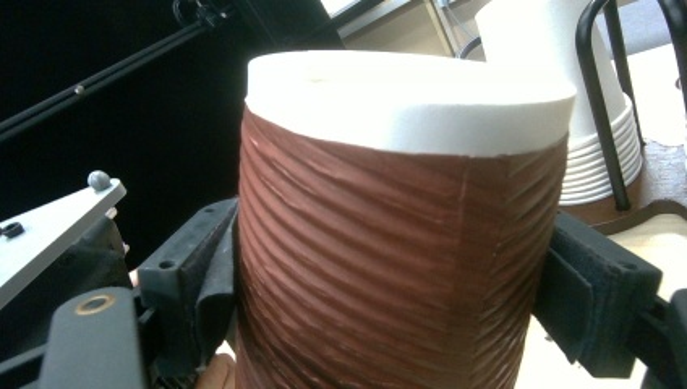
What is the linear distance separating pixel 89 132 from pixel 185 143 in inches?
11.07

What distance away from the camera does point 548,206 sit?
0.064 metres

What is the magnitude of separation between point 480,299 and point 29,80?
4.462ft

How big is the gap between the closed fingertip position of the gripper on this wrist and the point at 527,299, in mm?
52

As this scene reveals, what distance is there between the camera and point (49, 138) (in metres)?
1.031

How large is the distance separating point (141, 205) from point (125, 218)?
6.4cm

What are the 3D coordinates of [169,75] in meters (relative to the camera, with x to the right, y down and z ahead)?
(-0.598, -0.417, 1.211)

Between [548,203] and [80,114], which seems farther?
[80,114]

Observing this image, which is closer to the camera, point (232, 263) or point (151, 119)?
point (232, 263)

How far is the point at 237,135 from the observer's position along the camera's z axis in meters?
1.381

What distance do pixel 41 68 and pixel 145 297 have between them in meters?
1.324

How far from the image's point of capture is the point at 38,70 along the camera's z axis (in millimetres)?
1011

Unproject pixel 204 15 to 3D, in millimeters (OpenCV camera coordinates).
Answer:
(-500, -657, 1272)

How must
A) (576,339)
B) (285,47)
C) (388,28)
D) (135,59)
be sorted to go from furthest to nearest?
1. (388,28)
2. (285,47)
3. (135,59)
4. (576,339)

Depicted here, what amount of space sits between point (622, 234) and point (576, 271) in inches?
7.44

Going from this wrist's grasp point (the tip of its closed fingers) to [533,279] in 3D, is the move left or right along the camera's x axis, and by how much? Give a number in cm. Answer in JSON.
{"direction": "right", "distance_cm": 3.0}

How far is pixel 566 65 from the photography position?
19.2 centimetres

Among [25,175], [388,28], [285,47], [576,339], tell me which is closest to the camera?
[576,339]

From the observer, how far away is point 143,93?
45.75 inches

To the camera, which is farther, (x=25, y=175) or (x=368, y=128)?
(x=25, y=175)

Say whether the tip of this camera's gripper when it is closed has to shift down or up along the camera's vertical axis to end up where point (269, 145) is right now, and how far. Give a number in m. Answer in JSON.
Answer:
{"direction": "up", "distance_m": 0.017}

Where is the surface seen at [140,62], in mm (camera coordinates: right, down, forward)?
(-662, -437, 1144)

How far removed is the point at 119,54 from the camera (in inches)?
44.34

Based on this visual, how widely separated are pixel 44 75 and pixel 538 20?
1.306 metres

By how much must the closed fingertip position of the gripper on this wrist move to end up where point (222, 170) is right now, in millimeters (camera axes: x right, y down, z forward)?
(-466, -103, 1233)

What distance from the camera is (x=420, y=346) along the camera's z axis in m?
0.061

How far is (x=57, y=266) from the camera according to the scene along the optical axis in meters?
0.096
